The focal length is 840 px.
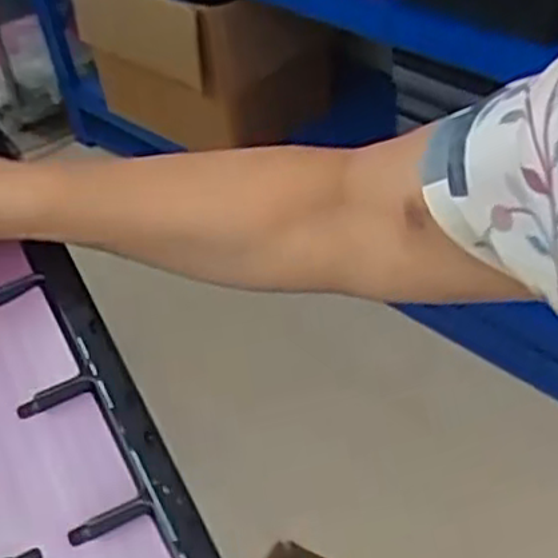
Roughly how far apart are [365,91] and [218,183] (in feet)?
5.279

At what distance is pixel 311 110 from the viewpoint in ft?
6.548

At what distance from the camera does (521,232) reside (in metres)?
0.357

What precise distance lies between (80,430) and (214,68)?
4.997 feet

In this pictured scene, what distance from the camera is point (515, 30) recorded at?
4.090 ft

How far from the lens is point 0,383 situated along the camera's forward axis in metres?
0.445

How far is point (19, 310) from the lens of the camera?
479 mm

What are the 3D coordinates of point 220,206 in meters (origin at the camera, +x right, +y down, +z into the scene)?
(-0.031, -0.038, 0.466)

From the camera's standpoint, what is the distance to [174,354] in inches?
36.03

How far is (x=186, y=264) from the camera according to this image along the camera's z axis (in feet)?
1.578

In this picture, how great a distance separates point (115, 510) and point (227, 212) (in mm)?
171

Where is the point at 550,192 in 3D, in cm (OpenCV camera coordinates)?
(10.6, -3.3, 33.4)

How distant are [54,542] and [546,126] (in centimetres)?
28.1

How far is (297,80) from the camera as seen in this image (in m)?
1.911

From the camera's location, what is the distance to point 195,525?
380mm

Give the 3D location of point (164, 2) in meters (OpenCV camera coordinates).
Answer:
(-0.238, -0.569, 1.850)

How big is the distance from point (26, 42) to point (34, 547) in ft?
7.379

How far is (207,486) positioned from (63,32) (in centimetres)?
172.9
